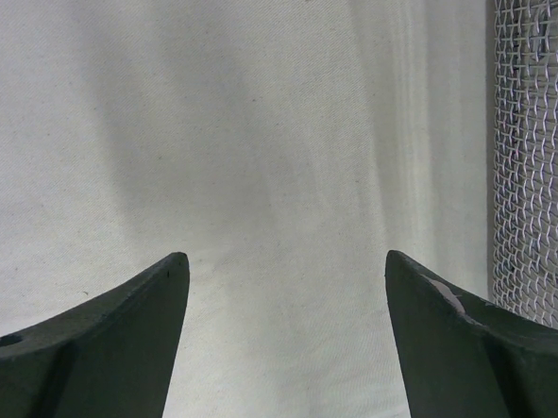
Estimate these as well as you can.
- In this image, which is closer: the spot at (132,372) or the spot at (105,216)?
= spot at (132,372)
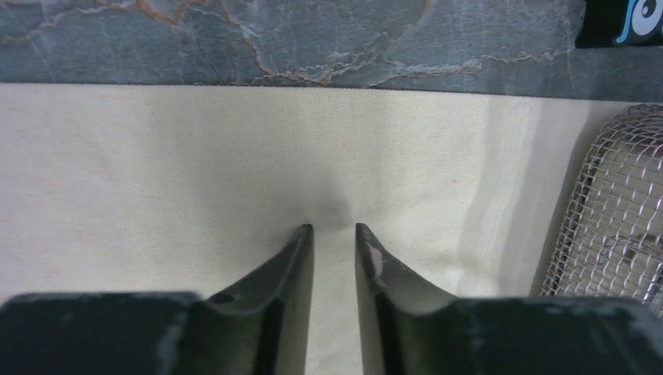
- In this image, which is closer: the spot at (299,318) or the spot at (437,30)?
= spot at (299,318)
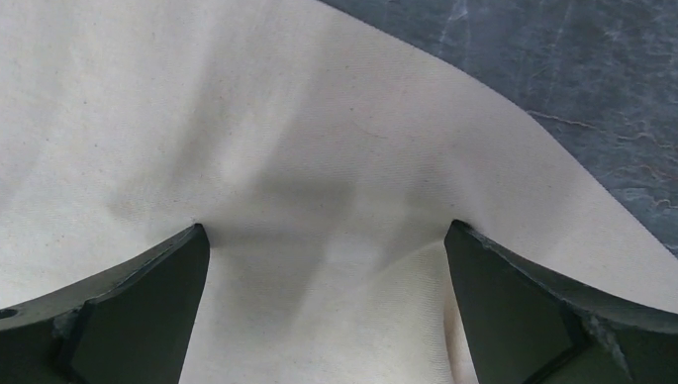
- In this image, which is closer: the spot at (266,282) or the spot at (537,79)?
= spot at (537,79)
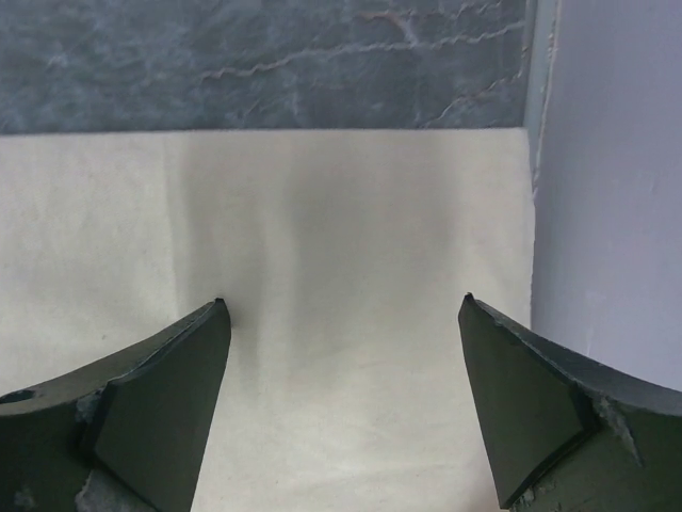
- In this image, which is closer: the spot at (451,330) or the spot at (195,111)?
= spot at (195,111)
